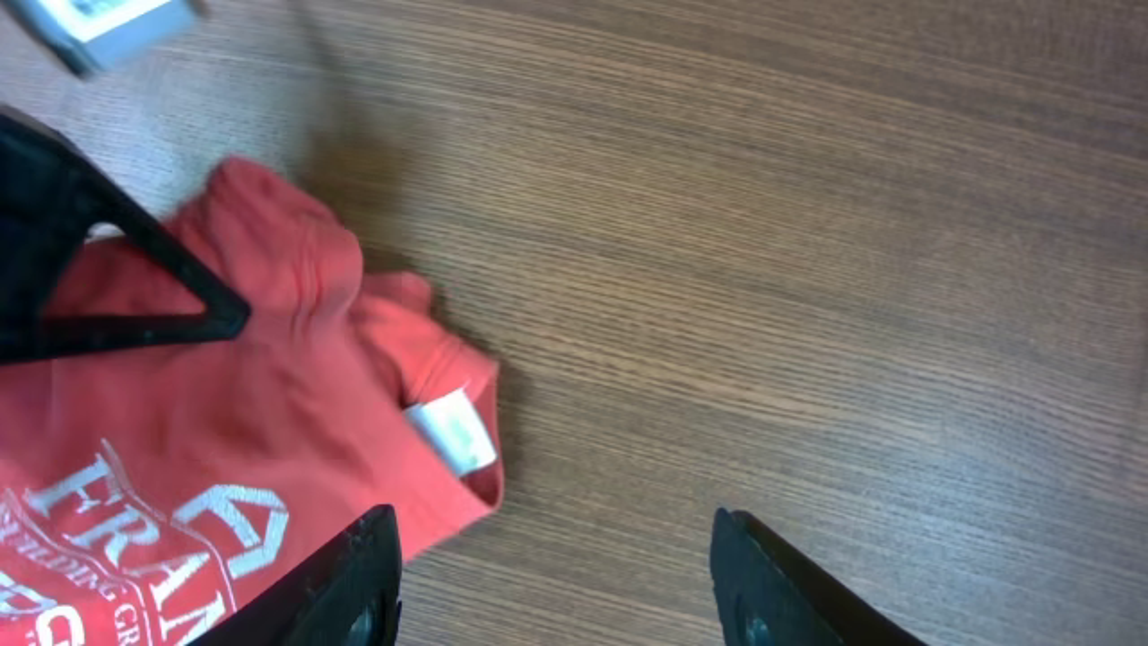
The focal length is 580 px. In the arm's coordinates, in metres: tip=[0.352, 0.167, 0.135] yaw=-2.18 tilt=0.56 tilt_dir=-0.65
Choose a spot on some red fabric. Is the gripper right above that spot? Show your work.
Red fabric: at (198, 456)
Going straight down, the gripper lands at: (562, 453)
Error right in the image ≈ -0.136 m
Error up in the image ≈ 0.000 m
Image right, in the arm's axes = (cos(yaw), sin(yaw)) = (cos(-2.18), sin(-2.18)) = (-0.572, -0.820)
Image up, in the arm's axes = (-sin(yaw), cos(yaw)) = (0.820, -0.572)
Move = error right · image right + error up · image up = -0.136 · (-0.572, -0.820) + 0.000 · (0.820, -0.572) = (0.078, 0.112) m
Target = tip + move = (0.352, 0.167) + (0.078, 0.112) = (0.430, 0.279) m
Distance to move = √(0.078² + 0.112²) = 0.136 m
Lined up (within 0.02 m)? 0.136 ≥ 0.02, so no
